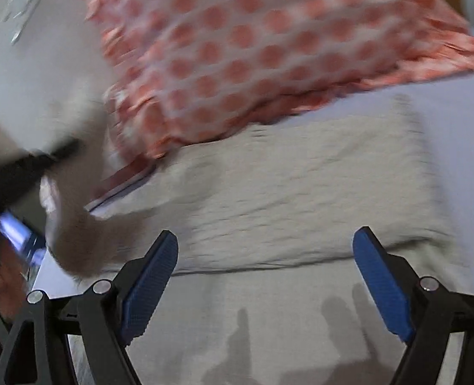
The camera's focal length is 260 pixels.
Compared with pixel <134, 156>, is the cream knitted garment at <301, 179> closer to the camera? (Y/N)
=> Y
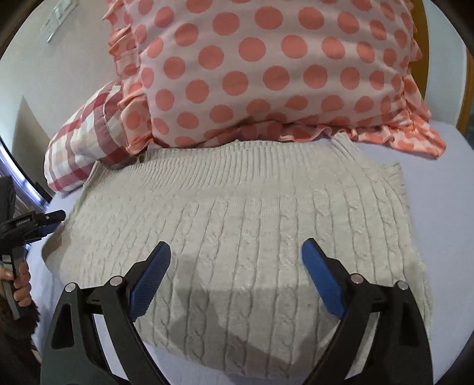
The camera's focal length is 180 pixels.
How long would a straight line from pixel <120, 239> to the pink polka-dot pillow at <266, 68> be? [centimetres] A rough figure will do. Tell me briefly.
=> Best guess: 23cm.
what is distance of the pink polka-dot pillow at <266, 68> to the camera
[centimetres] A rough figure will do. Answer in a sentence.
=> It's 15cm away.
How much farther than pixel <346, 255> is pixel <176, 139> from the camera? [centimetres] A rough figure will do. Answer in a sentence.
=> It's 13cm farther away.
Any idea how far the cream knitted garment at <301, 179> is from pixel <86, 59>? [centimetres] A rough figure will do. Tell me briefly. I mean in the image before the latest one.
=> Looks like 48cm.
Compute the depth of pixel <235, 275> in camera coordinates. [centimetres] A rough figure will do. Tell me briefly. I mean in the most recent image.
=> Looks like 11cm.
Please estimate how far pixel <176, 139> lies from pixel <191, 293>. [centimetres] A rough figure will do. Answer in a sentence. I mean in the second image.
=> My estimate is 20cm.
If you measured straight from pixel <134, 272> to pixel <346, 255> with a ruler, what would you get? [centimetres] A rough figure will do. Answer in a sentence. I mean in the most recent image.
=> It comes to 13cm.
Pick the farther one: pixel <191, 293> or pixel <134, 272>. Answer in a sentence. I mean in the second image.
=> It would be pixel <191, 293>.
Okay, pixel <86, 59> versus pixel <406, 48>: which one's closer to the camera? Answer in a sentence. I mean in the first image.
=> Pixel <406, 48> is nearer.
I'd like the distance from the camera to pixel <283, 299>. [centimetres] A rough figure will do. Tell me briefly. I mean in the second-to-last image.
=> Close to 18cm.
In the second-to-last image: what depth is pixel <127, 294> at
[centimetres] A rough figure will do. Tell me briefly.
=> Estimated at 7cm.
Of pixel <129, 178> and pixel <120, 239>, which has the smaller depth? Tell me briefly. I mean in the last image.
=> Pixel <120, 239>, I think.
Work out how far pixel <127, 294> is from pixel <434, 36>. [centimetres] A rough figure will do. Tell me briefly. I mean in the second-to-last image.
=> Estimated: 40cm.
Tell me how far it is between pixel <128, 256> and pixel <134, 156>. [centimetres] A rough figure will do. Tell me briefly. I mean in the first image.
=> Looks like 16cm.
